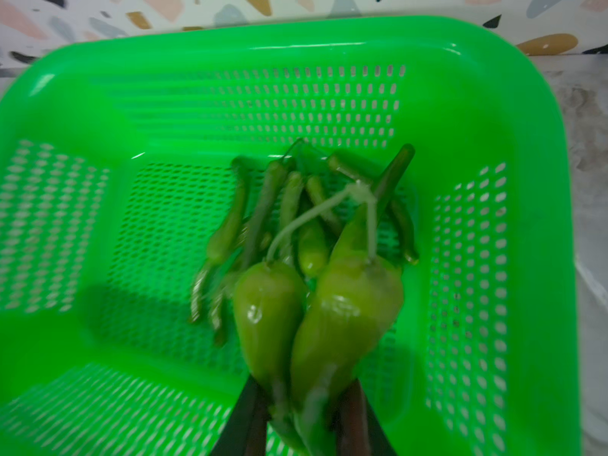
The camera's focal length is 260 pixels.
| dist the surface at (x=376, y=114) to the bright green basket seen at (x=60, y=118) | 26.2 centimetres. |
| the bright green basket seen at (x=60, y=118) to the surface at (x=507, y=179) depth separation | 8.8 centimetres. |
| the surface at (x=126, y=417) depth value | 17.6 centimetres. |
